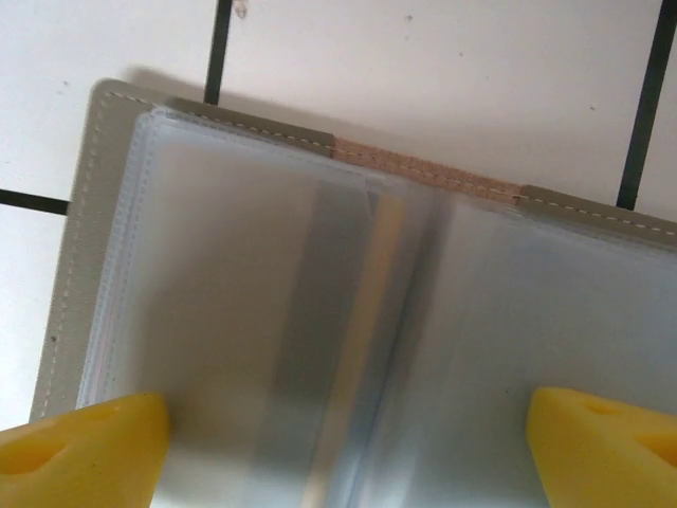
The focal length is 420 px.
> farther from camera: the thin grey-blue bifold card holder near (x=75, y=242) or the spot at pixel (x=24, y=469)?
thin grey-blue bifold card holder near (x=75, y=242)
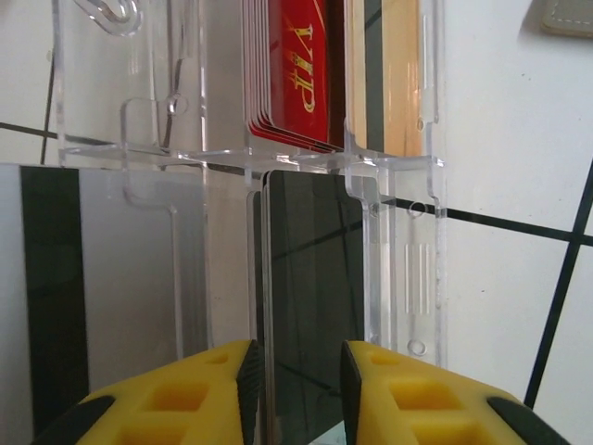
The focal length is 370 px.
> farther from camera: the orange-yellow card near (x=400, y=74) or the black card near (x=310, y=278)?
orange-yellow card
